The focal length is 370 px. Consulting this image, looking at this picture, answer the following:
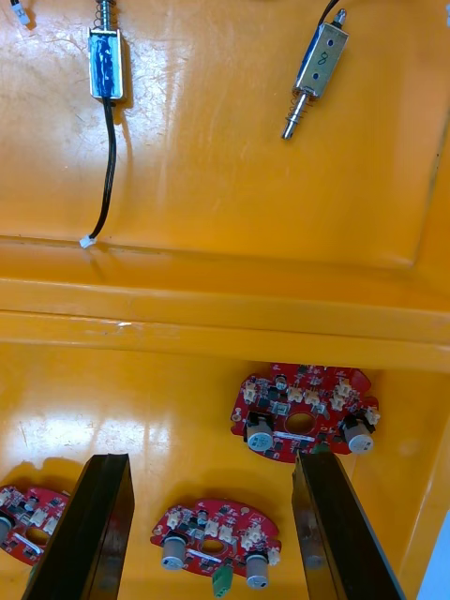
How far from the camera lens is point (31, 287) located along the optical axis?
154 mm

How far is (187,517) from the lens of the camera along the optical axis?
0.255m

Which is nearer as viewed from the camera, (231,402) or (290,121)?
(290,121)

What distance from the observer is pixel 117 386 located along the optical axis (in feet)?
0.783

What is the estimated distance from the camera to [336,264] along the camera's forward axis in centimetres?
22.0

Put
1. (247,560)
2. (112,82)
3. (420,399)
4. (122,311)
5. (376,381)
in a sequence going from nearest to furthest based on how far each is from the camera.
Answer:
(122,311), (112,82), (420,399), (376,381), (247,560)

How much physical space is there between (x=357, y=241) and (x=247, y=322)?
0.326 feet

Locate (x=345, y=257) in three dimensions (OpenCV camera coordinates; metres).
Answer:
(0.077, -0.020, 0.219)

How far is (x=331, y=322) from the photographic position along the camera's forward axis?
0.161 metres

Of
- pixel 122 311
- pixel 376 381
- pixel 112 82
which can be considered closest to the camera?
pixel 122 311

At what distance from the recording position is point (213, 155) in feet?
0.661

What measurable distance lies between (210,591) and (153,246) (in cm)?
27.9

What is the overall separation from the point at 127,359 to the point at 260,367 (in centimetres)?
8.4

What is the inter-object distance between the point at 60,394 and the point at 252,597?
23.0cm

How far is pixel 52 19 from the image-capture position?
0.593 ft

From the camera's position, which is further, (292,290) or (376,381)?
(376,381)

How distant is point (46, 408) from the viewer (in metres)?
0.242

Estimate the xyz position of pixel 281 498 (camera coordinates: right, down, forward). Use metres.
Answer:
(0.048, 0.153, 0.270)

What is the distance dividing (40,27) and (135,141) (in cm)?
6.9

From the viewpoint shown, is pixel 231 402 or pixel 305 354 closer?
pixel 305 354

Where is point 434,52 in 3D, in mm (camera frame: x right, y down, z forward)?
(114, -124, 190)

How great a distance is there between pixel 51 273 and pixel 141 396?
4.44 inches

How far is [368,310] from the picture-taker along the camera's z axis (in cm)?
16.0
